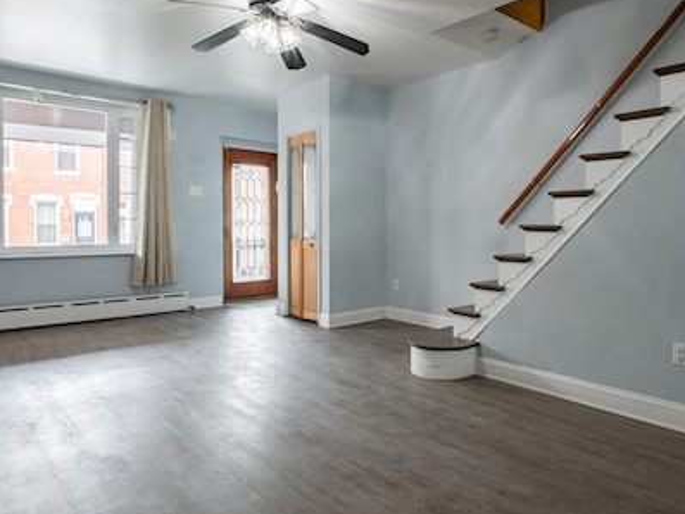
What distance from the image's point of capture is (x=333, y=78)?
545 cm

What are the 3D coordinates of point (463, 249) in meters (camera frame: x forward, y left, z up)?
(5.08, -1.30, 0.09)

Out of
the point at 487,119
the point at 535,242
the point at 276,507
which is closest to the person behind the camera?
the point at 276,507

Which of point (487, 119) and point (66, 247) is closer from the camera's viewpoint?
point (487, 119)

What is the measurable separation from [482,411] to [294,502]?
1.42 m

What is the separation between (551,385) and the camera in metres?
3.39

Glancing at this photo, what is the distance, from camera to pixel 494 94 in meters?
4.64

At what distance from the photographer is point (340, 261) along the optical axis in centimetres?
568

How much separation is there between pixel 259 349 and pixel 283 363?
570 mm

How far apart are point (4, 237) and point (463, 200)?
5.01 metres

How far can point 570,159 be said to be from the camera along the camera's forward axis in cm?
398

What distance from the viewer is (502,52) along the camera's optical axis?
448cm

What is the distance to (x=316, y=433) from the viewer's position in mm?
2993

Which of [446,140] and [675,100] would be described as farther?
[446,140]

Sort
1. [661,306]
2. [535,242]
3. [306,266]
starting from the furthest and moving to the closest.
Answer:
[306,266] > [535,242] > [661,306]

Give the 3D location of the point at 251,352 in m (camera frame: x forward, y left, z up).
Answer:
(4.83, 0.82, -0.88)

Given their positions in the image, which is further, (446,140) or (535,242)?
(446,140)

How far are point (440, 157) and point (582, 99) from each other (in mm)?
1712

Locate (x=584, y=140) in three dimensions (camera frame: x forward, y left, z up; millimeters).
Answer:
(3847, -2062, 992)

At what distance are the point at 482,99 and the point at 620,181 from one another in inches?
88.1

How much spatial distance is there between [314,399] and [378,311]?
2.58 meters

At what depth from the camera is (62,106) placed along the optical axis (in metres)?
6.17

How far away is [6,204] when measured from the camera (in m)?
5.91
